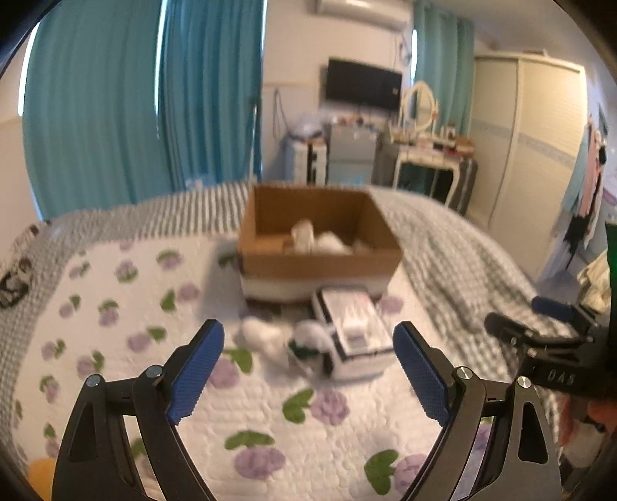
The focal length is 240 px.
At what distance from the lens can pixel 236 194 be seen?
23.59 inches

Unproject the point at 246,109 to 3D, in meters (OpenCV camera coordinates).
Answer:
(-0.537, -1.352, 1.799)

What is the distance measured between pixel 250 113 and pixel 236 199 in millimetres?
1738

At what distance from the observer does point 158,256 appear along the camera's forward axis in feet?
1.364

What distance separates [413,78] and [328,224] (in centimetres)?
229.9

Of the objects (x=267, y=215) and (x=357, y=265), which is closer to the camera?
(x=357, y=265)

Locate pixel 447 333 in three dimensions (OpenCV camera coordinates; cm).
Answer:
(22.7, 11.9, 31.9)

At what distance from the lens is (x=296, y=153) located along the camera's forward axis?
1.668 m

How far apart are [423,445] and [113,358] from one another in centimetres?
41.3

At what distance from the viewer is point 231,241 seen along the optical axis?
0.457 meters

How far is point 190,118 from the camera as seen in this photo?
1697 millimetres

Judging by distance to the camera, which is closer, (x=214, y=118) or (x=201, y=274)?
(x=201, y=274)

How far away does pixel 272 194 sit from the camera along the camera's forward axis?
0.416 metres

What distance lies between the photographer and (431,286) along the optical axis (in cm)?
39.7

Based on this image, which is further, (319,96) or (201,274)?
(319,96)

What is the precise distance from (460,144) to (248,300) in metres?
2.457

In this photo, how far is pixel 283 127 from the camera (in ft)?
6.222

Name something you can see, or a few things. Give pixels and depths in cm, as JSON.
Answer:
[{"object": "dressing table", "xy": [428, 162], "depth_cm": 179.7}, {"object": "flowered quilt", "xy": [115, 308], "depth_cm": 31.5}, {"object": "flat white packet", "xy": [355, 328], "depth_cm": 26.5}, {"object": "brown cardboard box", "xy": [319, 265], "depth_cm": 29.1}]
